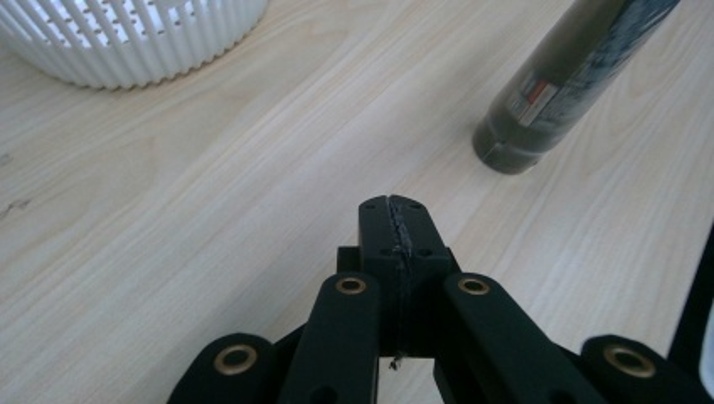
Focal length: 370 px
hey which is further back, the point at (x=531, y=186) or the basket seen at (x=127, y=39)
A) the point at (x=531, y=186)
B) the basket seen at (x=127, y=39)
Answer: A
I want to know how far the point at (x=21, y=293) is from the camera.
A) 14.6 cm
B) 8.9 cm
C) 24.0 cm
D) 5.4 cm
Answer: A
Based on this photo, what's the distance between the point at (x=453, y=297) and the basket seen at (x=127, y=39)?
A) 18.0 cm
B) 11.3 cm
Answer: A
For this photo, is the point at (x=117, y=266) or the point at (x=453, y=297) closer to the camera?
A) the point at (x=117, y=266)
B) the point at (x=453, y=297)
Answer: B
How much distance separates the camera from the point at (x=506, y=19)?
A) 16.2 cm
B) 6.4 cm
C) 25.9 cm
D) 10.2 cm
Answer: C
how far between the point at (x=506, y=19) and the point at (x=117, y=111)
A) 25.5 cm
B) 16.4 cm
Answer: A
For the point at (x=117, y=111) and the point at (x=234, y=283), whose distance to the camera is larger?
A) the point at (x=234, y=283)
B) the point at (x=117, y=111)
Answer: B
The point at (x=234, y=283) from the point at (x=21, y=293), distance?
A) 14.9 cm
B) 4.6 cm
C) 26.7 cm
D) 8.3 cm
Answer: D
